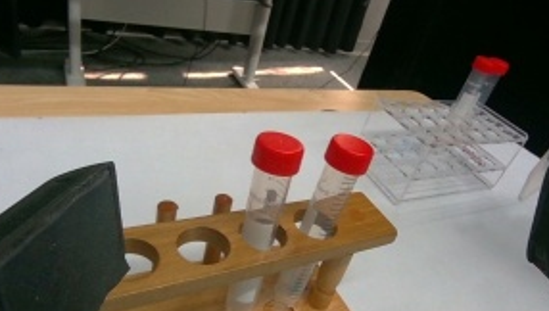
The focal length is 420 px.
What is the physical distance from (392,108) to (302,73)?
1.953 metres

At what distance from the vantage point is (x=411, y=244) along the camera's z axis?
13.74 inches

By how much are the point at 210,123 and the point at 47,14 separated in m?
1.959

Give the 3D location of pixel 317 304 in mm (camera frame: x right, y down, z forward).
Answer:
(26, 90, 250)

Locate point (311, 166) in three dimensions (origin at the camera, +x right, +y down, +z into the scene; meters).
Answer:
(0.037, 0.011, 0.413)

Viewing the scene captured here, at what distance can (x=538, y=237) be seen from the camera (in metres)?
0.083

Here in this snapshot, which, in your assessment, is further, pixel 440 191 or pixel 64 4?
pixel 64 4

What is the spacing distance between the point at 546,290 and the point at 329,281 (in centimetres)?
22.6

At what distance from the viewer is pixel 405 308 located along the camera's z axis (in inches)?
11.42

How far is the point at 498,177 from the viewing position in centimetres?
49.2

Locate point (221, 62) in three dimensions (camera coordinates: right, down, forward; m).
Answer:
(-0.269, -0.478, 2.164)

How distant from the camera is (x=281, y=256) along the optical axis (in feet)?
0.608

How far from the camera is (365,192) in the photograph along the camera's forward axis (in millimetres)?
399

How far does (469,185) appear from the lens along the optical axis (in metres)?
0.459

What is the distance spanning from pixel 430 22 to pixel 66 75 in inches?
54.76

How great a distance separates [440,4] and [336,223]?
1449 mm

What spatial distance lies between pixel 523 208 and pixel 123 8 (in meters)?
1.567

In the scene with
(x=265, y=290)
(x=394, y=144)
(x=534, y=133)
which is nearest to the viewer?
(x=265, y=290)

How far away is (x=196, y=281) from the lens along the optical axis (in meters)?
0.164

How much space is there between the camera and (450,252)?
35.4cm

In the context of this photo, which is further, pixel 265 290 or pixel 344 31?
pixel 344 31

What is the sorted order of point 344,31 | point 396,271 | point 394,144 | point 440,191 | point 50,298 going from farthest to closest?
point 344,31 → point 394,144 → point 440,191 → point 396,271 → point 50,298

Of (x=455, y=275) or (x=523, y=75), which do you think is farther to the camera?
(x=523, y=75)
